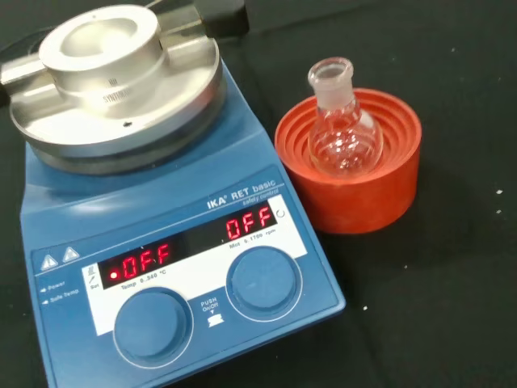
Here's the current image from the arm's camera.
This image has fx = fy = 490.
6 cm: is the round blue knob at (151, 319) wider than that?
No
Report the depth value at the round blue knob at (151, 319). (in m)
0.251 m
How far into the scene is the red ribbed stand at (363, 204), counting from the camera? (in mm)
305 mm
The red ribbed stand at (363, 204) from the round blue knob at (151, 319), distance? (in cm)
14.3 cm
